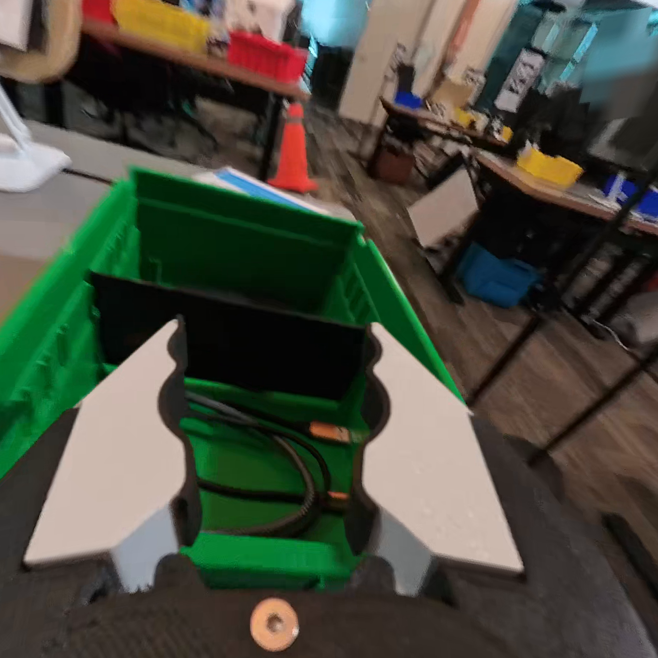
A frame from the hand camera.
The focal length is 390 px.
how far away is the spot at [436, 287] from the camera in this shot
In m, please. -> 2.54 metres, roughly.
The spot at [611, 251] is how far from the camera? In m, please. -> 4.18 metres, roughly.
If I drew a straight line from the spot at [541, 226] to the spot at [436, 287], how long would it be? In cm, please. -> 60 centimetres or so.
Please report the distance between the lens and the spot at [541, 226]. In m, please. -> Maybe 2.33 metres.
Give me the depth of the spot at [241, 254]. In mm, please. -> The spot at [241, 254] sits about 369 millimetres away.
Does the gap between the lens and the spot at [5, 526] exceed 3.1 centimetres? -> Yes
